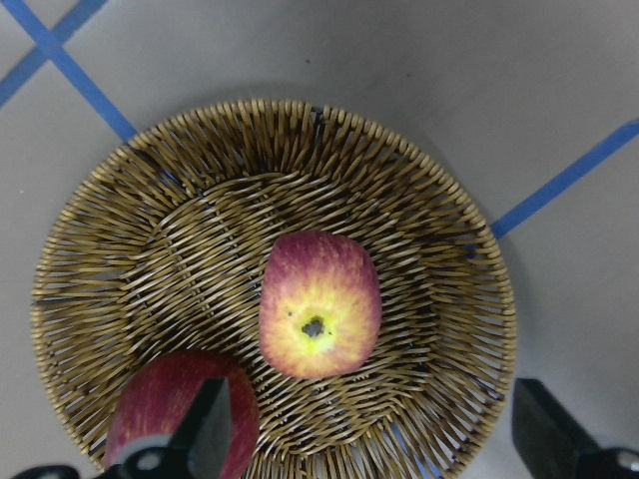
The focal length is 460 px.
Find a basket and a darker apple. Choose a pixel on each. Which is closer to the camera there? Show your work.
Basket: at (150, 248), depth ≈ 23.2 cm
Darker apple: at (165, 405), depth ≈ 20.0 cm
Compare the depths: 20.0 < 23.2
Closer: darker apple
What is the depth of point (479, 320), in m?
0.232
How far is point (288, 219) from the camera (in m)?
0.231
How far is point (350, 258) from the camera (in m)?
0.184
